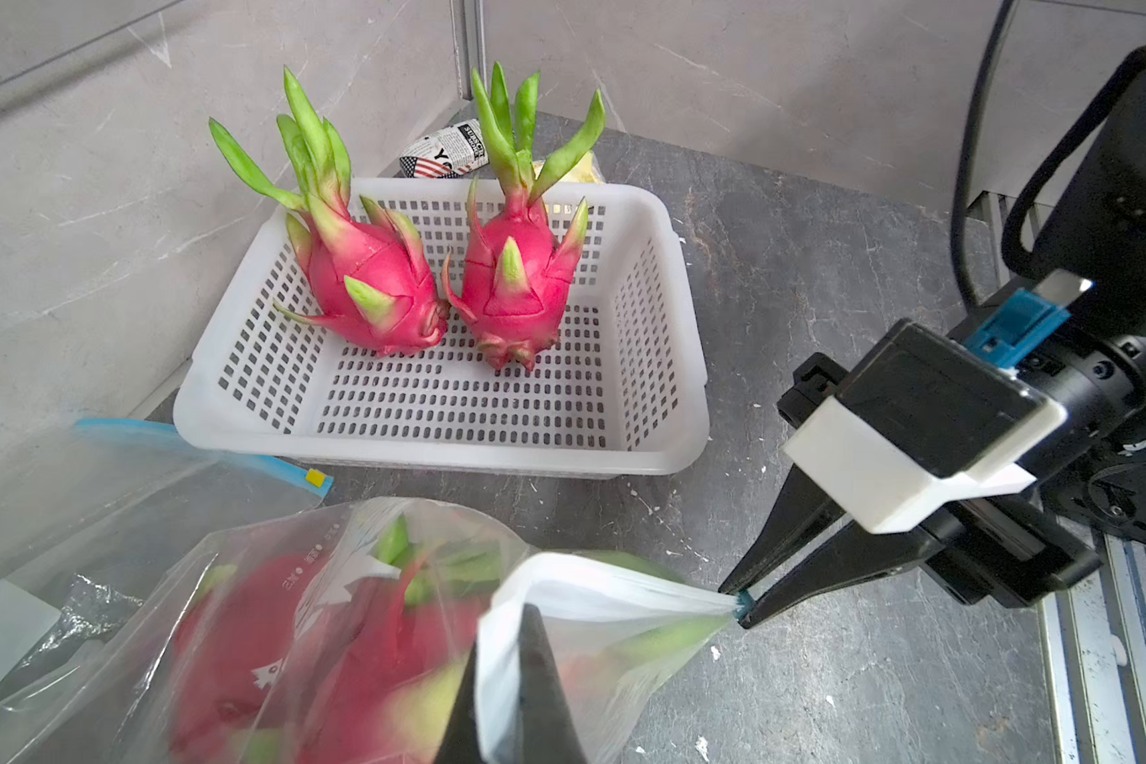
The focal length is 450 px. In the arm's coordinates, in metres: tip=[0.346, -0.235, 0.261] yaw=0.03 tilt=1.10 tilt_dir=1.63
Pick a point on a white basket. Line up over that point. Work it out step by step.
White basket: at (425, 454)
Spot straight below the gripper: (531, 703)
Error right in the picture: about -0.059 m
Error up in the picture: about 0.115 m
Picture right, in the arm's axes = (cos(yaw), sin(yaw)) = (cos(0.03), sin(0.03)) = (1.000, 0.030)
Picture up, in the arm's axes = (-sin(yaw), cos(yaw)) = (-0.030, 1.000)
Move = error right * picture right + error up * picture up = -0.059 * (1.000, 0.030) + 0.115 * (-0.030, 1.000) = (-0.062, 0.113) m
New position = tip + move = (0.346, -0.235) + (-0.062, 0.113) = (0.284, -0.122) m
Distance to move = sqrt((-0.062)^2 + 0.113^2) = 0.129 m
Already lined up (within 0.02 m)? 0.129 >= 0.02, so no
